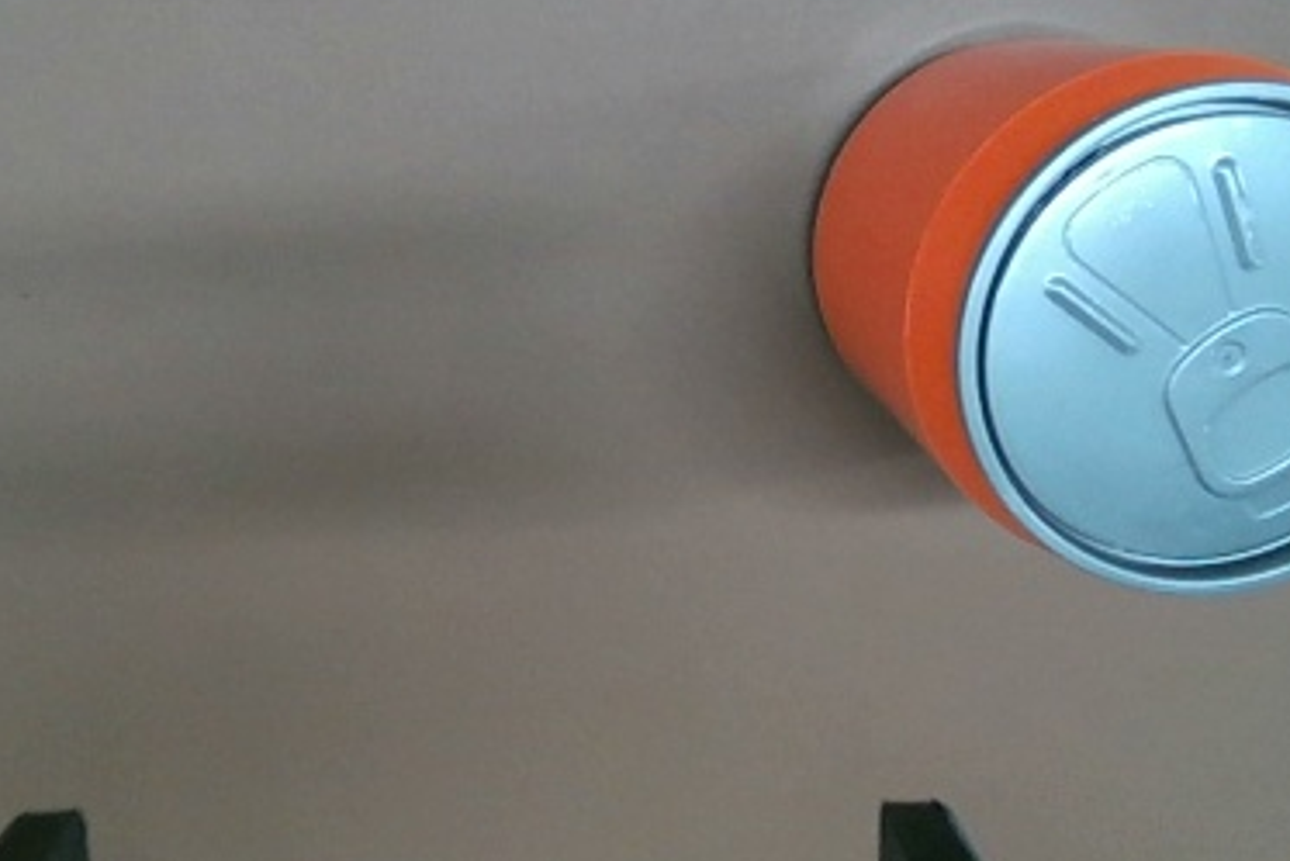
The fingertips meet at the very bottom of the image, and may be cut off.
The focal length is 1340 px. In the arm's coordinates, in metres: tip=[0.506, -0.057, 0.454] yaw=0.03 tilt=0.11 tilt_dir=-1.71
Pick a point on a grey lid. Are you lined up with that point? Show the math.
Grey lid: at (1226, 312)
Where the gripper would land: (560, 244)
Error right in the picture: about 0.211 m
Error up in the picture: about 0.009 m (measured parallel to the ground, though from here the point appears below the landing spot)
Picture right, in the arm's axes = (cos(yaw), sin(yaw)) = (cos(0.03), sin(0.03)) = (1.000, 0.030)
Picture up, in the arm's axes = (-sin(yaw), cos(yaw)) = (-0.030, 1.000)
Move = error right * picture right + error up * picture up = 0.211 * (1.000, 0.030) + 0.009 * (-0.030, 1.000) = (0.211, 0.015) m
Target = tip + move = (0.506, -0.057) + (0.211, 0.015) = (0.717, -0.042) m
Length of the move = sqrt(0.211^2 + 0.015^2) = 0.212 m
Lined up (within 0.02 m)? 0.212 >= 0.02, so no
